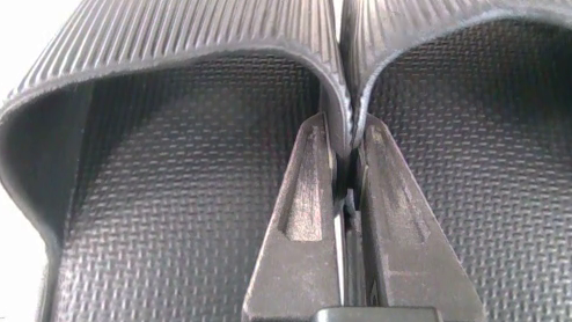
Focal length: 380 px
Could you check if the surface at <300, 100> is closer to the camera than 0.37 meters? Yes.
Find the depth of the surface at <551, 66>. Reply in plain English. Looks like 0.155 meters.
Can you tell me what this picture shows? It shows a close-up of two gripper fingers between what look like a pair of dark slide slippers with ribbed straps and textured insoles.
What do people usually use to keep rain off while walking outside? An umbrella
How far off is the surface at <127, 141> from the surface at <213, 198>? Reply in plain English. Around 0.044 meters, point to point.
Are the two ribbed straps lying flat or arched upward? Arched upward
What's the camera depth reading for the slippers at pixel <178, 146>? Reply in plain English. Depth: 0.158 meters.
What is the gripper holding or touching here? The inner edges of two ribbed dark straps
